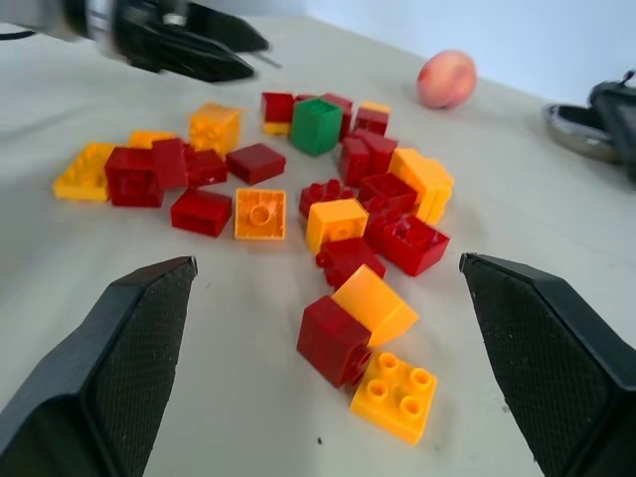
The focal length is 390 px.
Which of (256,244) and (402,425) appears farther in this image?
(256,244)

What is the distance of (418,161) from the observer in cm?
32.1

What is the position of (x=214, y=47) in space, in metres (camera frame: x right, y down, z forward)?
(-0.073, -0.139, 0.284)

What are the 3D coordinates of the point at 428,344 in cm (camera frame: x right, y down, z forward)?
(6.3, 5.9, 21.6)

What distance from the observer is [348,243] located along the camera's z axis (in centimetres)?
25.1

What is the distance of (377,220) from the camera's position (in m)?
0.27

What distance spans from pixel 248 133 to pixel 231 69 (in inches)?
3.83

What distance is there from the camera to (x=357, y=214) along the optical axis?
0.25m

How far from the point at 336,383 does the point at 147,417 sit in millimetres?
129

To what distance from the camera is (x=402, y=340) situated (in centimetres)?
21.7

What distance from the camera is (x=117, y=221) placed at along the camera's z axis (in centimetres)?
26.3

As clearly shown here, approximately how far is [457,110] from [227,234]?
401 millimetres

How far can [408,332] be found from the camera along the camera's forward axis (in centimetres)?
22.2

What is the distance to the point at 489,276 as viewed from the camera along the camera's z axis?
3.57 inches

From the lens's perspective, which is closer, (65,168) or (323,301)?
(323,301)

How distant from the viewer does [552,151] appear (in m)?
0.46

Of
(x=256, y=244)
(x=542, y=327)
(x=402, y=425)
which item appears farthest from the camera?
(x=256, y=244)

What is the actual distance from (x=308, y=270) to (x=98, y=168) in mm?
171

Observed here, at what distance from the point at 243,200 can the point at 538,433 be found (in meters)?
0.22

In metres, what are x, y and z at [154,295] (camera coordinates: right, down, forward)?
(-0.031, 0.011, 0.077)

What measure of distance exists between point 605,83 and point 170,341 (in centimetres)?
61.2

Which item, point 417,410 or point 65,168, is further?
point 65,168

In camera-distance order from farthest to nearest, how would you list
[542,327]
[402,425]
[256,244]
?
[256,244], [402,425], [542,327]
